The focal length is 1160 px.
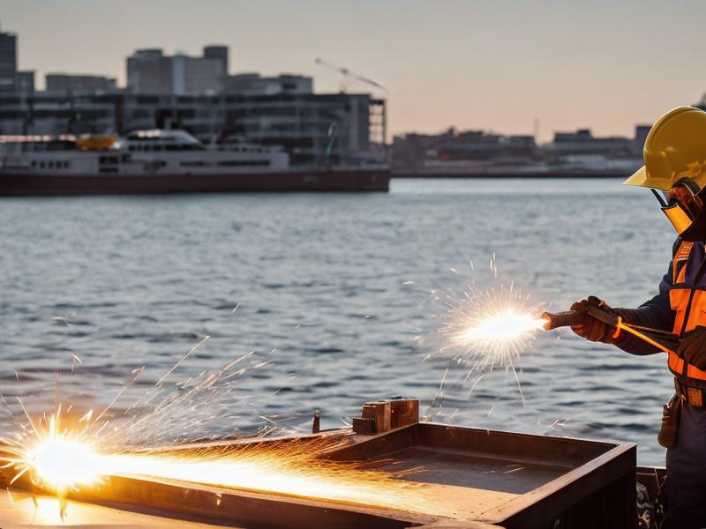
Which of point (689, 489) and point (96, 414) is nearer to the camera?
point (689, 489)

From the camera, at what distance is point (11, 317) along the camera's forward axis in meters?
25.4

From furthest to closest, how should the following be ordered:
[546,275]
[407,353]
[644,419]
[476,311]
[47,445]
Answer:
[546,275] > [476,311] > [407,353] > [644,419] > [47,445]

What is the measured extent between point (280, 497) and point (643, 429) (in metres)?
9.25

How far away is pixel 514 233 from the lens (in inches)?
2392

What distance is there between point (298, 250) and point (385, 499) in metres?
44.2

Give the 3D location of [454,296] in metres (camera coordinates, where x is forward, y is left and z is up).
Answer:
(29.77, -2.59, -0.83)

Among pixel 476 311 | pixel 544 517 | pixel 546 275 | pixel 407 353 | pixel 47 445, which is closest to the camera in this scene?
pixel 544 517

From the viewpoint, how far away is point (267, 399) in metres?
14.2

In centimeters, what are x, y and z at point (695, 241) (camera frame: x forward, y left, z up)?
(429, -128, 9)

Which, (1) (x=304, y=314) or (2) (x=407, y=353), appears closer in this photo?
(2) (x=407, y=353)

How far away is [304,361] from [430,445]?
12.4m

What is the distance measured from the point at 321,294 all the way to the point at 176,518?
2596 cm

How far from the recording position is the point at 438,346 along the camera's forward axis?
1967 centimetres

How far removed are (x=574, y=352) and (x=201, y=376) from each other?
19.3 ft

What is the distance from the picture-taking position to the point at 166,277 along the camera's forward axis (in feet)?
117

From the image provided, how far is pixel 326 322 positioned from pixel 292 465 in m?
18.5

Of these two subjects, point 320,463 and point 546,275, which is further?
point 546,275

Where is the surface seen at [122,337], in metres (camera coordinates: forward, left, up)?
(21.10, 4.13, -1.31)

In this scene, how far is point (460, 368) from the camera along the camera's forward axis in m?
16.9

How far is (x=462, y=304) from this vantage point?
88.7 feet

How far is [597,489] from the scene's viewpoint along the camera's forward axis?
4452mm

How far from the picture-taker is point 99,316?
2501 cm
